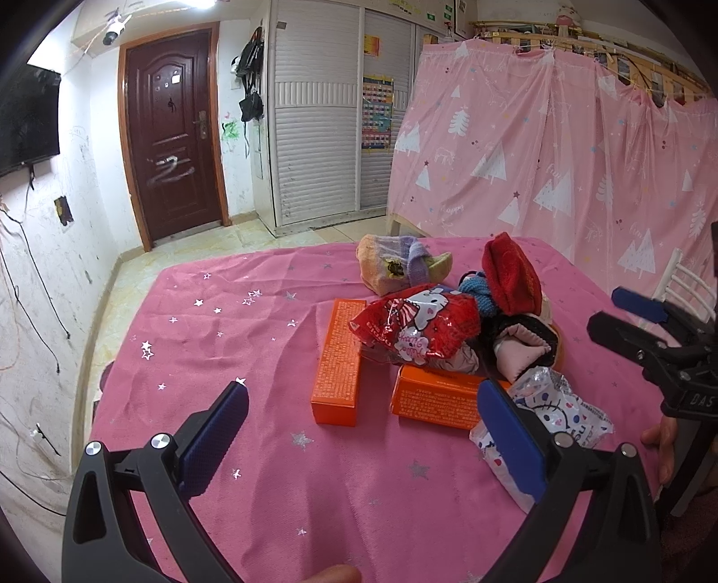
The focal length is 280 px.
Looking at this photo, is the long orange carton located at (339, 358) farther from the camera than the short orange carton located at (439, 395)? Yes.
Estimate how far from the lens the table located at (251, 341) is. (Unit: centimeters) Approximately 20.0 cm.
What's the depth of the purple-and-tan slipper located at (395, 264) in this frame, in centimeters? Approximately 24.0 cm.
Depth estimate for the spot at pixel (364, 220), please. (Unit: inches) Approximately 94.7 in.
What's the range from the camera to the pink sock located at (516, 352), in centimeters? Approximately 14.9 cm.
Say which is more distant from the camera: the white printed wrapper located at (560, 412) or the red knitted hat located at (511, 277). The red knitted hat.
